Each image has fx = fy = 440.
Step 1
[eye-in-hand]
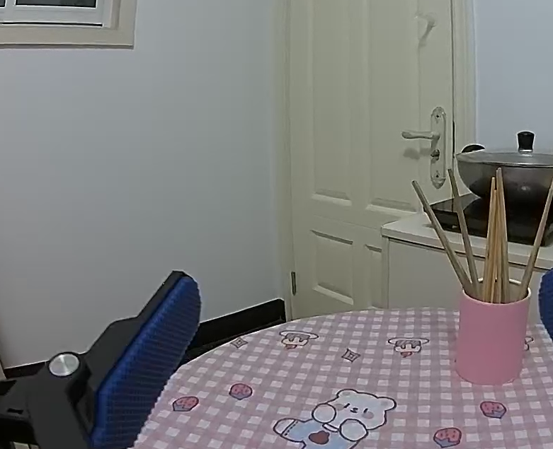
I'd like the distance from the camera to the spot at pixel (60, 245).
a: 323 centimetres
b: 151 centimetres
b
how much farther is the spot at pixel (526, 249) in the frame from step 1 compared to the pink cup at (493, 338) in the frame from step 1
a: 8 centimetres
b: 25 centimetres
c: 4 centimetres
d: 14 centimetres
b
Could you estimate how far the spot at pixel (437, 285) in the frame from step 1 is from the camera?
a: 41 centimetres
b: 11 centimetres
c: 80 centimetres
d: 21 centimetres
c
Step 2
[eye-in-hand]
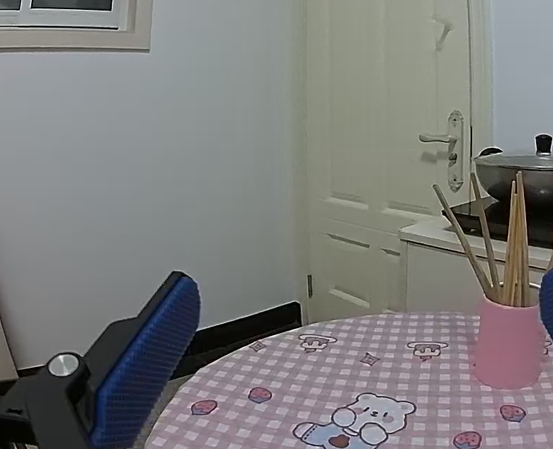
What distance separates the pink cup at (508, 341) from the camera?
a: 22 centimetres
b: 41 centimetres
b
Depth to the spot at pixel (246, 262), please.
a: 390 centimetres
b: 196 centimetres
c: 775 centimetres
b
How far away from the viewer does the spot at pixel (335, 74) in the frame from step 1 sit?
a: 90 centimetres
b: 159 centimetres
b
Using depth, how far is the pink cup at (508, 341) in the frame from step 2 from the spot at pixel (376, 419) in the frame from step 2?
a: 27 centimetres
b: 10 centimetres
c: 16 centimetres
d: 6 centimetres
c
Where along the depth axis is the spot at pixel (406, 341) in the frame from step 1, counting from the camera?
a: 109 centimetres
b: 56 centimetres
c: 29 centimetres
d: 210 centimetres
b
